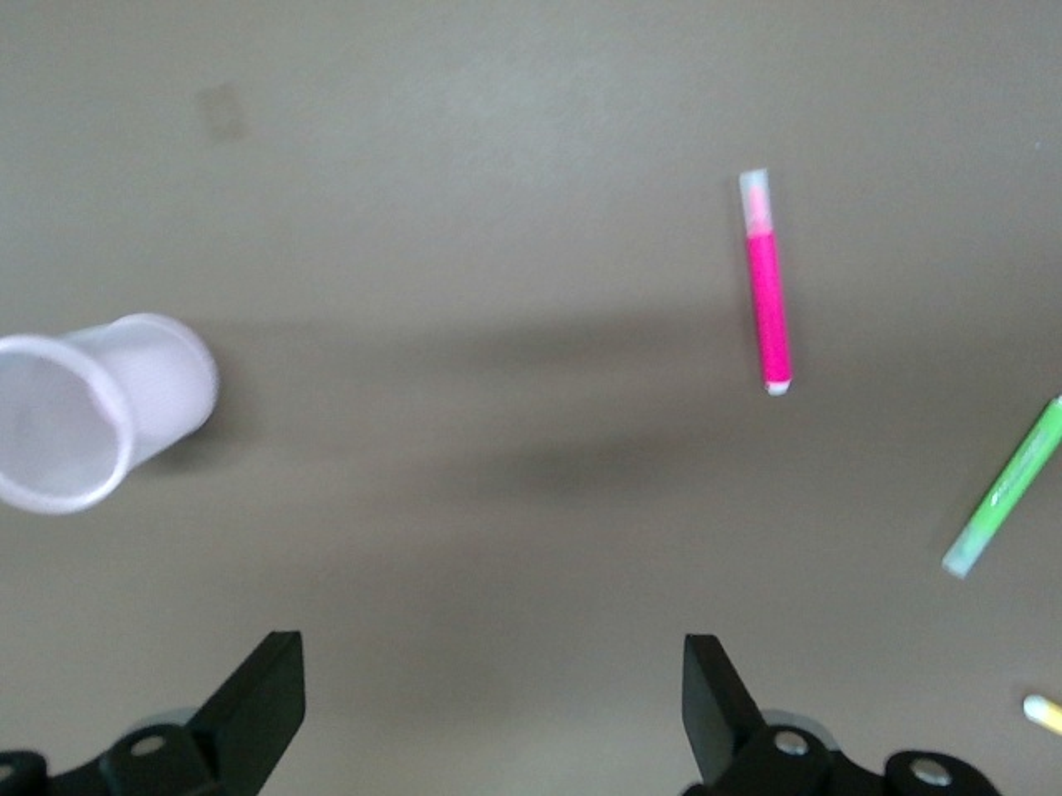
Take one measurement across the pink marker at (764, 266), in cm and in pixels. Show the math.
Actual size ≈ 13.2 cm
Edge pixels: (753, 172), (779, 394)
Apparent size = sqrt((779 - 753)^2 + (394 - 172)^2) = 224 px
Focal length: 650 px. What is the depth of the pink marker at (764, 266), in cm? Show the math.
Distance = focal length * actual size / apparent size = 650 * 13.2 / 224 = 38.3 cm
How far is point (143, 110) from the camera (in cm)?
36.2
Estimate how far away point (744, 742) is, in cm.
11.1
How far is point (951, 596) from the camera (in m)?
0.442
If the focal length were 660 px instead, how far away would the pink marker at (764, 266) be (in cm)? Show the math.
Distance = focal length * actual size / apparent size = 660 * 13.2 / 224 = 38.9 cm
